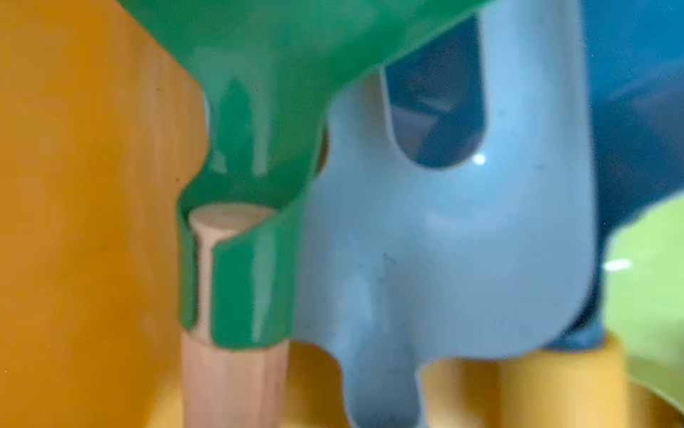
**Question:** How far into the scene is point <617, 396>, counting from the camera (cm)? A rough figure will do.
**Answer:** 9 centimetres.

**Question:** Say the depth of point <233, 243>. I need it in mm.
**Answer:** 65 millimetres.

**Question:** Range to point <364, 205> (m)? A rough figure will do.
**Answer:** 0.09 metres.

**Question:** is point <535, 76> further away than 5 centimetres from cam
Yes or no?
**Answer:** Yes.

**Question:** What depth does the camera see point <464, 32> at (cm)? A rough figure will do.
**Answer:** 8 centimetres.

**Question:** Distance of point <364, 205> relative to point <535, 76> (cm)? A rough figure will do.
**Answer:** 3 centimetres.

